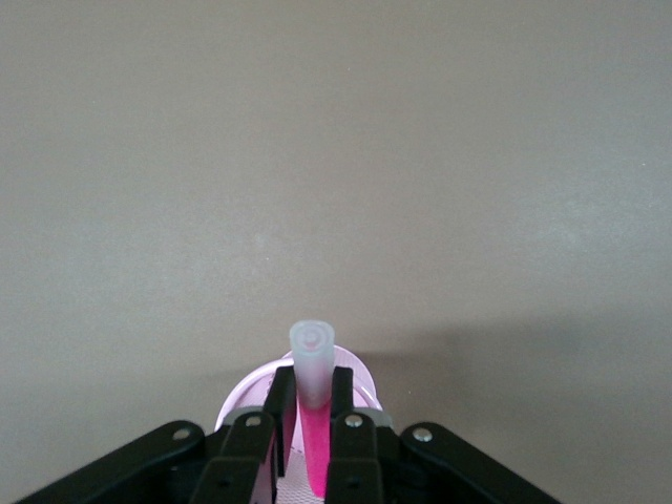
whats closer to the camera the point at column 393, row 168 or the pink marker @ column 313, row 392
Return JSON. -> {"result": "pink marker @ column 313, row 392"}
